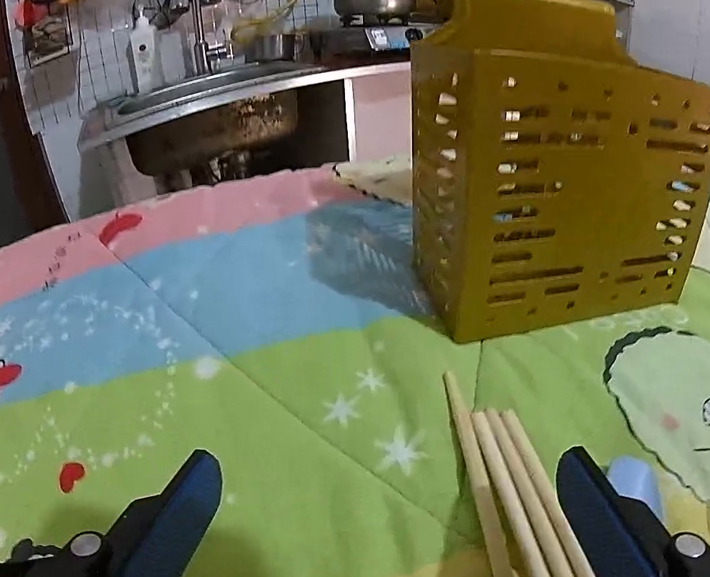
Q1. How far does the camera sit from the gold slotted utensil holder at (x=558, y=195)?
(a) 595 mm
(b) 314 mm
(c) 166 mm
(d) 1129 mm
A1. (c) 166 mm

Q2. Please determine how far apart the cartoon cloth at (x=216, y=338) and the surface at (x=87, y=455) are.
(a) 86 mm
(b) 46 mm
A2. (a) 86 mm

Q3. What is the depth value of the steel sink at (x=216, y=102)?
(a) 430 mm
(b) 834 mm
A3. (b) 834 mm

